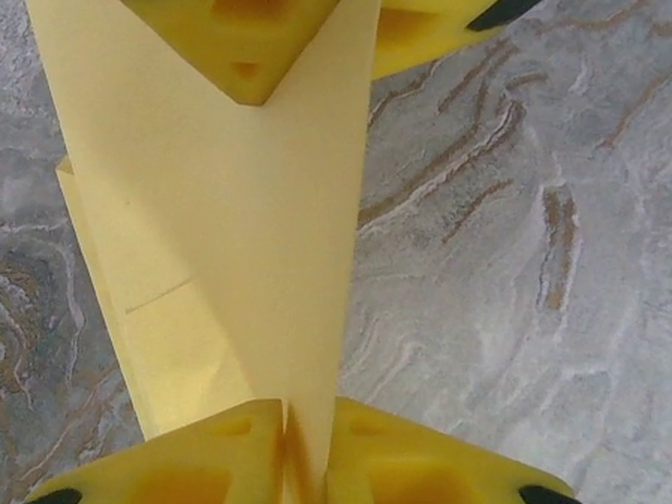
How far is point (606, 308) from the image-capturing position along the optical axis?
0.358ft

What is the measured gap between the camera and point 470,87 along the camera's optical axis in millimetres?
125

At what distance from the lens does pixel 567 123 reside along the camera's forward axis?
0.120 metres

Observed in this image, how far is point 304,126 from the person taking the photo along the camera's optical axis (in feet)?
0.268

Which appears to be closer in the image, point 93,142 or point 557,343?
point 557,343

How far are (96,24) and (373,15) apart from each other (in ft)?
0.348

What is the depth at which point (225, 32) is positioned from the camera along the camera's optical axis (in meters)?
0.068

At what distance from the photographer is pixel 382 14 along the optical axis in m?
0.077

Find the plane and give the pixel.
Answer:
(238, 226)

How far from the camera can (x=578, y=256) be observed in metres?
0.112

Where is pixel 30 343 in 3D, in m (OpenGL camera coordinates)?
(-0.065, -0.019, -0.121)

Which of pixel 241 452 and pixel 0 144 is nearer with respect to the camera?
pixel 241 452

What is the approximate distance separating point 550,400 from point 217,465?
6.2 centimetres

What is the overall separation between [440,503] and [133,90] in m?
0.108

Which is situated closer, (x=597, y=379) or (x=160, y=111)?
(x=597, y=379)

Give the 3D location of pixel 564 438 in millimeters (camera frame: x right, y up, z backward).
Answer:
(38, -31, -104)

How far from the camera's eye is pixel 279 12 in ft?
0.226

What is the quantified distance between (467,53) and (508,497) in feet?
0.307
